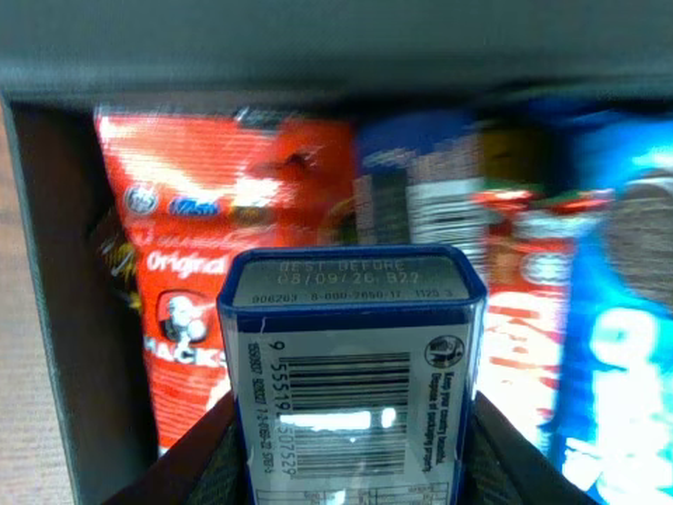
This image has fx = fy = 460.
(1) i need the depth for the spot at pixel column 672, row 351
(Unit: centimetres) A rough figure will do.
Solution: 13 centimetres
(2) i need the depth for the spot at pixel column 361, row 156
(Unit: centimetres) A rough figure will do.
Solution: 13 centimetres
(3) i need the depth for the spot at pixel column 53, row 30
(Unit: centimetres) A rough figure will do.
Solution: 10 centimetres
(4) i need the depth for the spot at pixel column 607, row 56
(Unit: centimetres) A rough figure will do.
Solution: 11 centimetres
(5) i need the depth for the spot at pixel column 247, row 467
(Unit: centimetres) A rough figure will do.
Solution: 8 centimetres
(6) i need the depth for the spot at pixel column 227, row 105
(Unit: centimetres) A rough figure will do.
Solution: 12 centimetres
